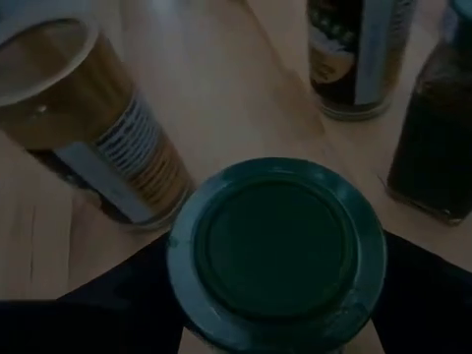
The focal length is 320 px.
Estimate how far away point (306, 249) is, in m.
0.071
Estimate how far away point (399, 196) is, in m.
0.177
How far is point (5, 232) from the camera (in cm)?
22.4
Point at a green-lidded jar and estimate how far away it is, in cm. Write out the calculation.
Position in the image: (278, 247)
Endpoints: (167, 255), (385, 255)
Apparent size = 385 - 167 = 218 px
Physical size ~ 5.0 cm
Distance from the camera = focal length * physical size / apparent size = 320 * 5.0 / 218 = 7.3 cm
